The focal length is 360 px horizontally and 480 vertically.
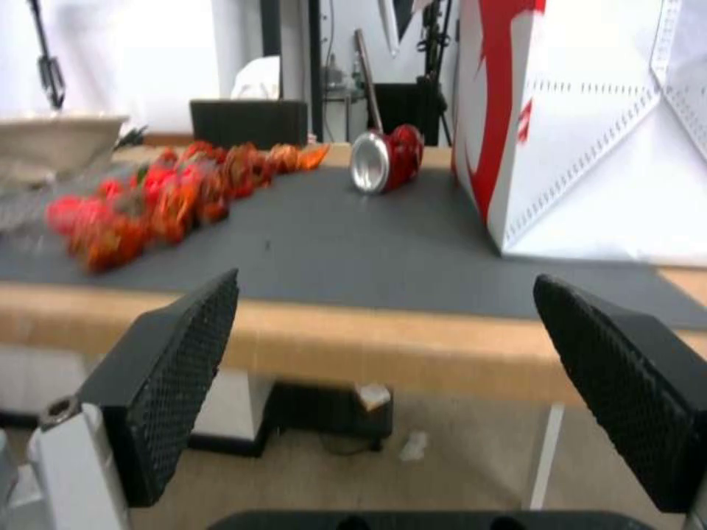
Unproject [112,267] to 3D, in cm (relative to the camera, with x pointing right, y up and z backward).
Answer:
(-19.2, -0.1, -28.1)

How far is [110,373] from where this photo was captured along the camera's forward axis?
7.6 cm

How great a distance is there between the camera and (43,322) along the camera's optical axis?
23.9cm

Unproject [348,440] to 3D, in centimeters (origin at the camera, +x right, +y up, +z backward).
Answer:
(-1.8, -43.6, -119.0)

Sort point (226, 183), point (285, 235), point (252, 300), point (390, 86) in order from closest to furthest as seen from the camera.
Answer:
point (252, 300), point (285, 235), point (226, 183), point (390, 86)

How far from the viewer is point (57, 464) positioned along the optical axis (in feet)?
0.20

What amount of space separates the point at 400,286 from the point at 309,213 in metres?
0.17

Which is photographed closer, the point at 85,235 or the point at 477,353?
the point at 477,353

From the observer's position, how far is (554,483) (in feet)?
3.52

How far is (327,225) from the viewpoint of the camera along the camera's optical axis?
1.190 ft

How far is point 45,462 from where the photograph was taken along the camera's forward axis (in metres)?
0.06

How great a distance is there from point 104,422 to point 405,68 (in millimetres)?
2835

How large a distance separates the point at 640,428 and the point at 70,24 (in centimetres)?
116.1

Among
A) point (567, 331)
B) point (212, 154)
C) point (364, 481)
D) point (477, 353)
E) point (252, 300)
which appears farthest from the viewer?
point (364, 481)

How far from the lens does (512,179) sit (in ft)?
0.89

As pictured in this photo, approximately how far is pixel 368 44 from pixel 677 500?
9.345ft

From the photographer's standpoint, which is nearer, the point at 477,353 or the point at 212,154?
the point at 477,353

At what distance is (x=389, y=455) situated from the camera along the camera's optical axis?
3.762 feet

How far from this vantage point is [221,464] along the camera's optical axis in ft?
3.59

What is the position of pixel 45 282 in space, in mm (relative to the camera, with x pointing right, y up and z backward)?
(-229, -9, -263)

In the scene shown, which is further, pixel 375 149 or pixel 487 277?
pixel 375 149

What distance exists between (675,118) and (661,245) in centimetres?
7.0

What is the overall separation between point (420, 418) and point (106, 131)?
1.12 meters
